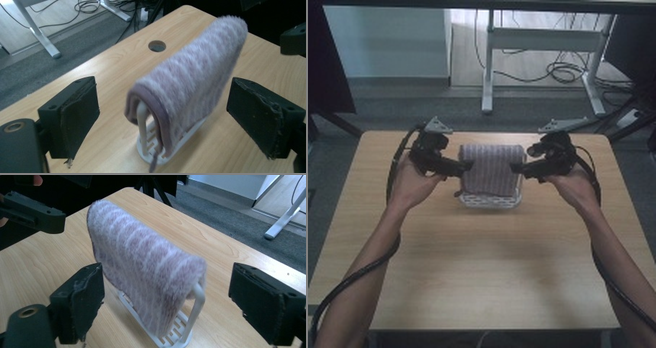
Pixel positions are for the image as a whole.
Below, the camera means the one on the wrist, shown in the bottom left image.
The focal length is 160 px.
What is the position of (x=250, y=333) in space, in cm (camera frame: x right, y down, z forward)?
(16.0, 11.8, 25.3)

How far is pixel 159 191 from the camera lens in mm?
1408

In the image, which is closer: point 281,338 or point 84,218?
point 281,338

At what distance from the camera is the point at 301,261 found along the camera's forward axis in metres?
1.046

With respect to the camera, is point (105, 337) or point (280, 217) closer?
point (105, 337)

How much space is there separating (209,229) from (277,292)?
1.229 ft

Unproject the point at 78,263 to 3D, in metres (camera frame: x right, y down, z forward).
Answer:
(-0.177, 0.006, 0.373)

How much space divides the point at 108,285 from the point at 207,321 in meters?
0.204

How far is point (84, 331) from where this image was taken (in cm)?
7.0

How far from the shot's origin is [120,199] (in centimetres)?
53.4

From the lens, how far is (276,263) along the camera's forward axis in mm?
330

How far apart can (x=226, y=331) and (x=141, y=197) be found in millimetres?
457

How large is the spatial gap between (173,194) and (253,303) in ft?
4.756

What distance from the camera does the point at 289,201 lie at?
55.33 inches

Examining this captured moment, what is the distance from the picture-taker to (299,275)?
311 mm

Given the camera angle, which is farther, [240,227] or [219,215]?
[219,215]

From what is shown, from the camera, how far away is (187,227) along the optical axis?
0.421 meters
